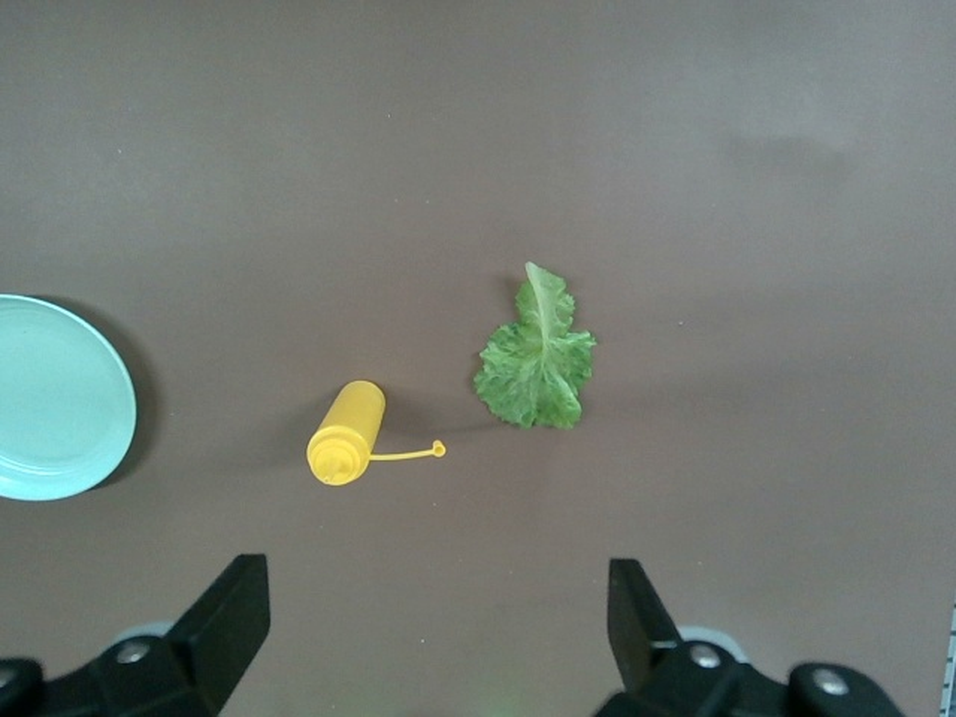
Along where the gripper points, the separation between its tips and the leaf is 40cm.
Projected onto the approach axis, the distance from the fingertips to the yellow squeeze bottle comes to 27cm.
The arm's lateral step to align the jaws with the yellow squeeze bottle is 9cm to the left.
